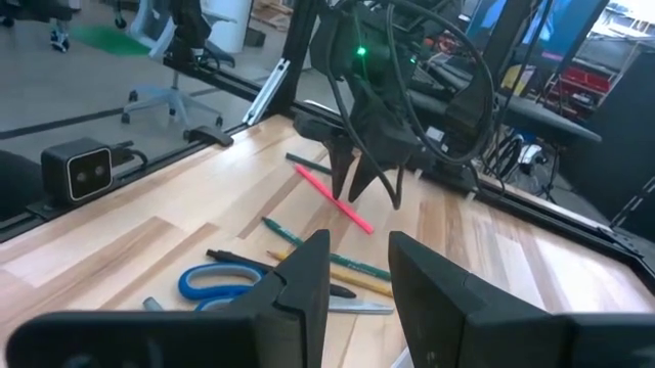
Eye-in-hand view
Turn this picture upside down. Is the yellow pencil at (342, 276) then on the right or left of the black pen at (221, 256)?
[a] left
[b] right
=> [a]
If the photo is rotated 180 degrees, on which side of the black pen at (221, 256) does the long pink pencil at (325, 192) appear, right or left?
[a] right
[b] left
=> [b]
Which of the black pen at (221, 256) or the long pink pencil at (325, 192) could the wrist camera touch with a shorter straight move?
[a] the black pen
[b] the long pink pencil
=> [a]
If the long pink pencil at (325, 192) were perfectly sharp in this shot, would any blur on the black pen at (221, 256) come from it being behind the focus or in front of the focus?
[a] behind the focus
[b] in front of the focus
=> [b]
